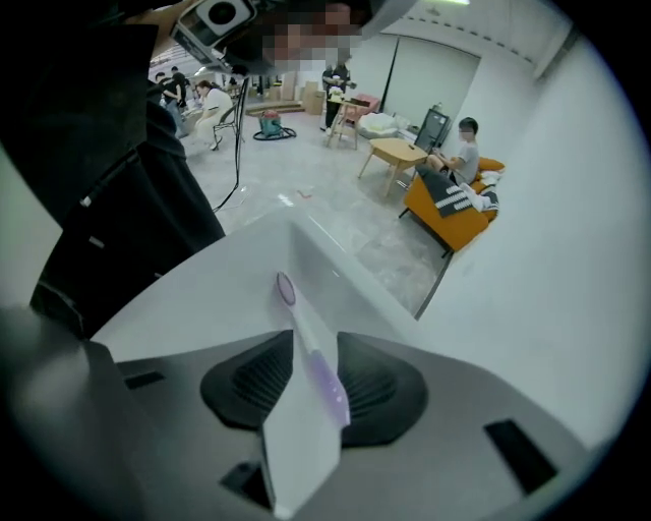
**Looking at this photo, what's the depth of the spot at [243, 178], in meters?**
approximately 1.434 m

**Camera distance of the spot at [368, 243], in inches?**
approximately 46.3 in

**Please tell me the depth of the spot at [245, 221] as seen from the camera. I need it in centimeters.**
approximately 114.4 cm

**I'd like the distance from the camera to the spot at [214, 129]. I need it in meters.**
approximately 1.701 m

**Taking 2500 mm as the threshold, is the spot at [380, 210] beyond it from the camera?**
no

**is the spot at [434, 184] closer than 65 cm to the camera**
no

